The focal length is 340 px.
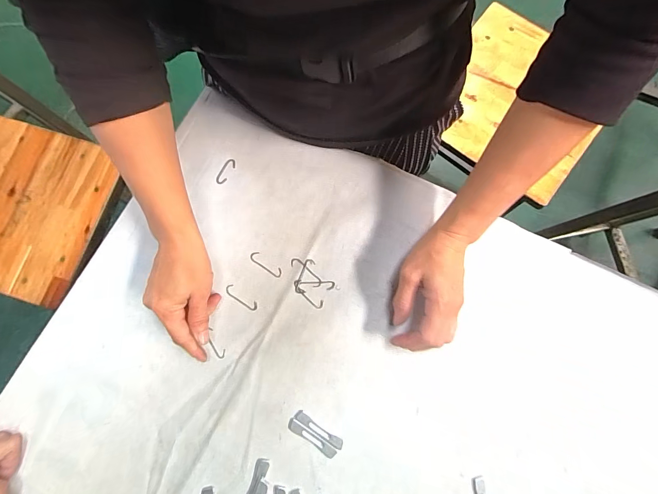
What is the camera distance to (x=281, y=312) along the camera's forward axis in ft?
1.27

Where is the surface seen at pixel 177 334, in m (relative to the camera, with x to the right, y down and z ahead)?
(-0.154, 0.089, 0.340)

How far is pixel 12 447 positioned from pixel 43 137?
549 mm

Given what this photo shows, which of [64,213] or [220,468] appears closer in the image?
[220,468]

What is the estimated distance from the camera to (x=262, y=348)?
0.38m

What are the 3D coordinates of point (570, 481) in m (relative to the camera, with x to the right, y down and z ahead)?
(0.255, 0.247, 0.354)

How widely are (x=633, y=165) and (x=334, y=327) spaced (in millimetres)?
1569

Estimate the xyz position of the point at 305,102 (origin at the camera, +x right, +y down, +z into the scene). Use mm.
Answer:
(-24, -144, 335)

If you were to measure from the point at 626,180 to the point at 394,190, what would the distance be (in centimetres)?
142.3

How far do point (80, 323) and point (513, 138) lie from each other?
49.5 cm

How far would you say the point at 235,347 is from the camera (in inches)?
15.08

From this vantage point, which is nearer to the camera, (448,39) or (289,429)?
(448,39)

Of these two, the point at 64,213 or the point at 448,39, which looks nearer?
the point at 448,39

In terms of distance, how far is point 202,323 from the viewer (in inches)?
14.02

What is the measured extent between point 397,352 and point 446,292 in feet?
0.33

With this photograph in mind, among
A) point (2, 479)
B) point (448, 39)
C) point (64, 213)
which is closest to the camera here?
point (448, 39)

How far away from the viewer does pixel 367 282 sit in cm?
39.3

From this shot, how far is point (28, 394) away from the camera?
14.98 inches

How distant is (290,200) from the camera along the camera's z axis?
0.41 metres

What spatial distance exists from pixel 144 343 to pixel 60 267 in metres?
0.33

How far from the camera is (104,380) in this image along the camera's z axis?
0.38m

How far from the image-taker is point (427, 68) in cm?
31.3

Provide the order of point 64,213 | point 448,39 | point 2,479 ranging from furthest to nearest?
1. point 64,213
2. point 2,479
3. point 448,39
